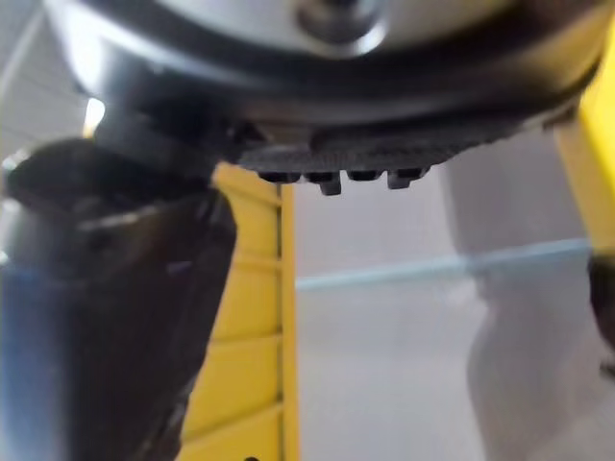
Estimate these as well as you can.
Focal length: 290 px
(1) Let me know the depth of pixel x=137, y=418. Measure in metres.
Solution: Its depth is about 0.056 metres.
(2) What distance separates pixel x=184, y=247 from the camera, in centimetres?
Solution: Pixel x=184, y=247 sits about 4.8 centimetres away.
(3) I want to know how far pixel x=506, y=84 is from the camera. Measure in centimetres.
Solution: It's about 4.5 centimetres away.
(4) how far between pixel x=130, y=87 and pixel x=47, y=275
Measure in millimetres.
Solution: approx 28 millimetres
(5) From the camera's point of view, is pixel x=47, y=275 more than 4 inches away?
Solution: No
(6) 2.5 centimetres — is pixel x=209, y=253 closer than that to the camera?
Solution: No
